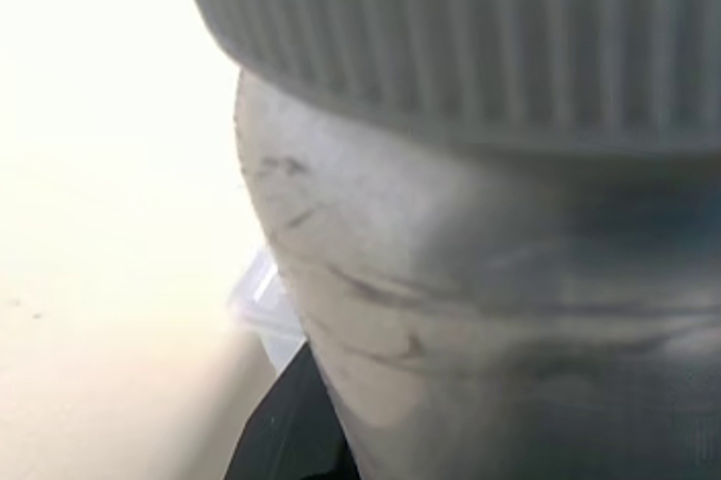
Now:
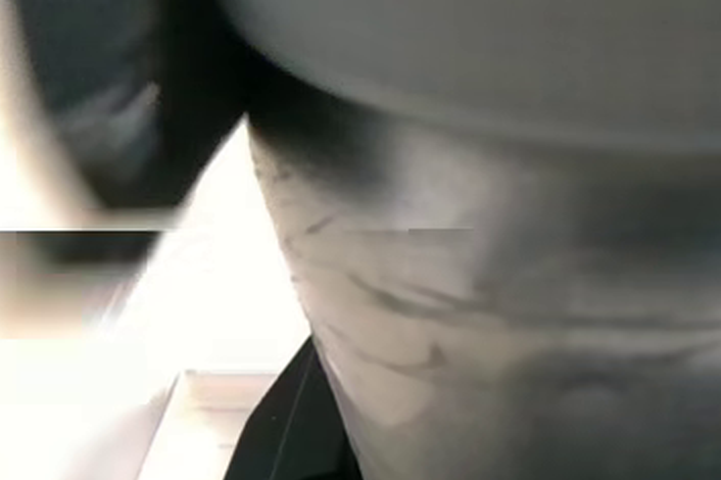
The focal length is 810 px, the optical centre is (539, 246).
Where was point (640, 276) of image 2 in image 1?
moved
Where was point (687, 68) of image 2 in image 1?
moved
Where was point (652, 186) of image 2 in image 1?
moved
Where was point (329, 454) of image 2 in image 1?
on the gripper
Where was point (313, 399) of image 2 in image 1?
on the gripper
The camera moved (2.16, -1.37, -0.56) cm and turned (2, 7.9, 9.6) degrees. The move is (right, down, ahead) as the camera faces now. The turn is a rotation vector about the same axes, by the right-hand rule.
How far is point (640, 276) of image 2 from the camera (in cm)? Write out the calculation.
Same point in image 1: it moved, so can't triangulate
Depth by eye ≈ 5.4 cm
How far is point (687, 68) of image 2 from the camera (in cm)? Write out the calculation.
Same point in image 1: it moved, so can't triangulate
Depth by eye ≈ 4.7 cm
